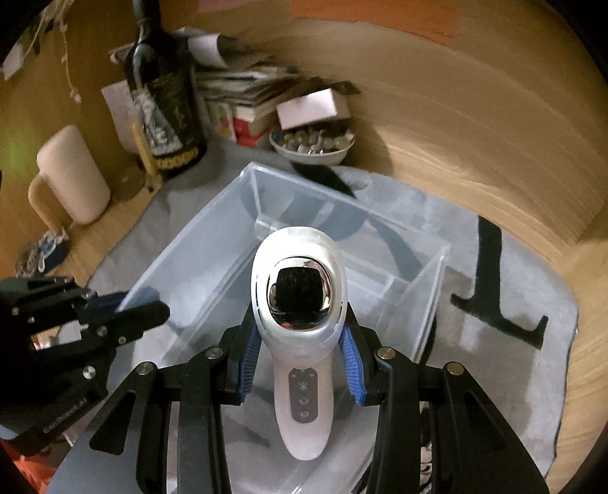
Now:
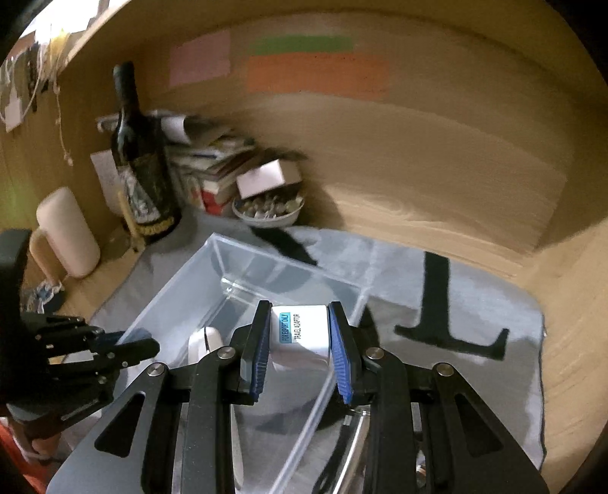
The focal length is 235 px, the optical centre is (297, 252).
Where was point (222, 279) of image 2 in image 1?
[257, 221]
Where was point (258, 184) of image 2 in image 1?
[303, 114]
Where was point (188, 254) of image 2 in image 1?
[213, 191]
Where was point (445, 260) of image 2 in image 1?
[497, 230]
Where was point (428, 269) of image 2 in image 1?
[482, 236]
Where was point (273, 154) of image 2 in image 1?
[321, 84]
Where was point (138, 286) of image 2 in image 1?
[152, 229]
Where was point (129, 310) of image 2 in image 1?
[139, 259]
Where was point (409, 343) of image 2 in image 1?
[463, 316]
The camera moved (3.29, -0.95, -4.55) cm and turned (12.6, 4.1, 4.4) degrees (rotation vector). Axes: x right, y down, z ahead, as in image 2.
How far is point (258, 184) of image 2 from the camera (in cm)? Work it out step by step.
In image 1: (303, 114)
Lens distortion: too large to triangulate
Depth by eye: about 31.3 cm
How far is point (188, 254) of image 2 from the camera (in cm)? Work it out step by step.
In image 1: (213, 191)
Lens distortion: too large to triangulate
Depth by eye: about 31.1 cm
